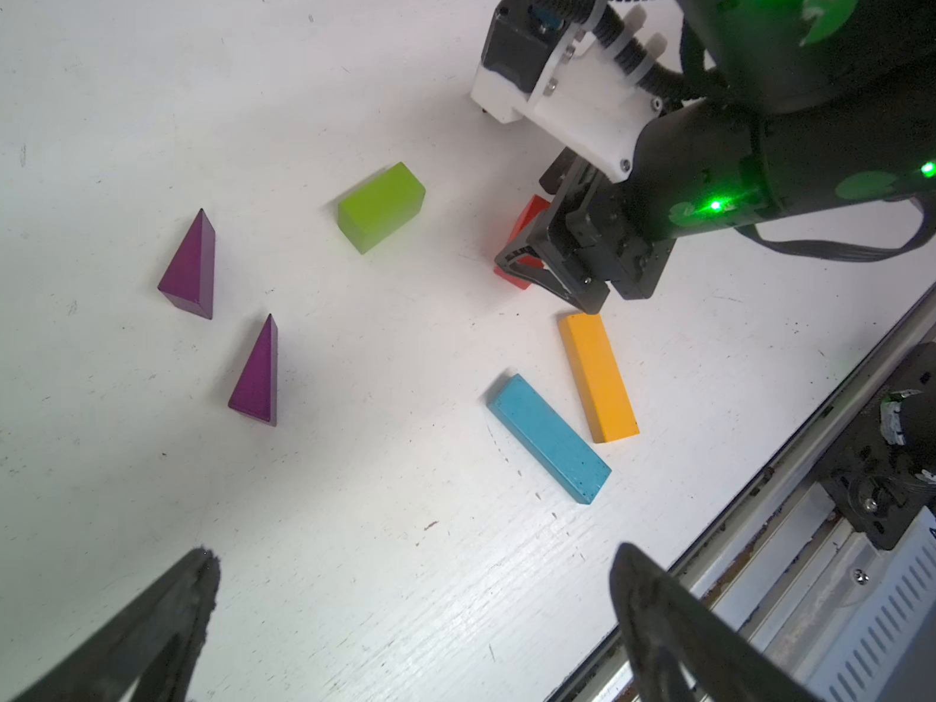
Q1. what is distance between the green block located at (384, 203) and the blue bar located at (518, 406)
Give it in metres. Digits only.
A1. 0.164

Q2. Can you estimate how wide the blue bar actually is in metres? Digits only.
A2. 0.031

Q3. Roughly how long would you say the blue bar is in metres? Digits only.
A3. 0.090

